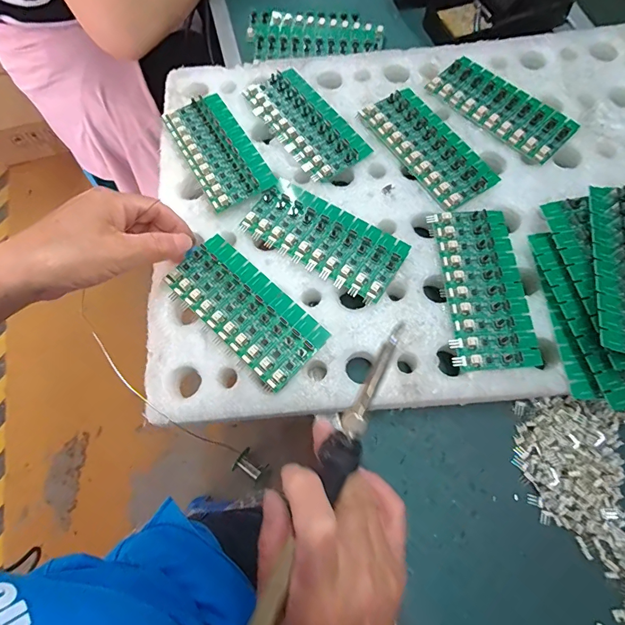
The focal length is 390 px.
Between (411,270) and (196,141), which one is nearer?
(411,270)

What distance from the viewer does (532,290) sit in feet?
1.05

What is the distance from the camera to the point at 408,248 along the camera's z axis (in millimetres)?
337

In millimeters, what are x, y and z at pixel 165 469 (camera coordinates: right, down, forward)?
(-380, 404, 1014)

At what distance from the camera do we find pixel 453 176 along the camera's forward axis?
360 mm

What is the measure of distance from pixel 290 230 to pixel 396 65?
227 millimetres

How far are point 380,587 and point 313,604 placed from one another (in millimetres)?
39

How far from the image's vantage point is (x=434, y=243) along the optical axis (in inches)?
13.20

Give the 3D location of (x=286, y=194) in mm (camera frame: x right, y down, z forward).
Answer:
(-24, -106, 354)

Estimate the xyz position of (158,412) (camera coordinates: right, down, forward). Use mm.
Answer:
(-118, 77, 302)

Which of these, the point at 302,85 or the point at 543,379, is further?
the point at 302,85

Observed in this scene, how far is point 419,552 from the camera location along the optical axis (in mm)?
290

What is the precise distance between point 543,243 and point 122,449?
43.01 inches

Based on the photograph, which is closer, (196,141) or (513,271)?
(513,271)

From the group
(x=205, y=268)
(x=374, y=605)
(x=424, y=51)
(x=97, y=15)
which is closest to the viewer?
(x=374, y=605)

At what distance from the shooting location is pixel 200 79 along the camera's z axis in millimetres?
420

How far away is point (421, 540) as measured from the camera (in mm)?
293

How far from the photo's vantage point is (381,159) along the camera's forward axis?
1.217 feet

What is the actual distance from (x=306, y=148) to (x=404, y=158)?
92 millimetres

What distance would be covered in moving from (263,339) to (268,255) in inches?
3.01

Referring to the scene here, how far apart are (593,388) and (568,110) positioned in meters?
0.27

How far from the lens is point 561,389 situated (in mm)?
295

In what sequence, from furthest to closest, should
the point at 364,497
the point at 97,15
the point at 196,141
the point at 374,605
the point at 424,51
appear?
the point at 97,15 > the point at 424,51 > the point at 196,141 > the point at 364,497 > the point at 374,605
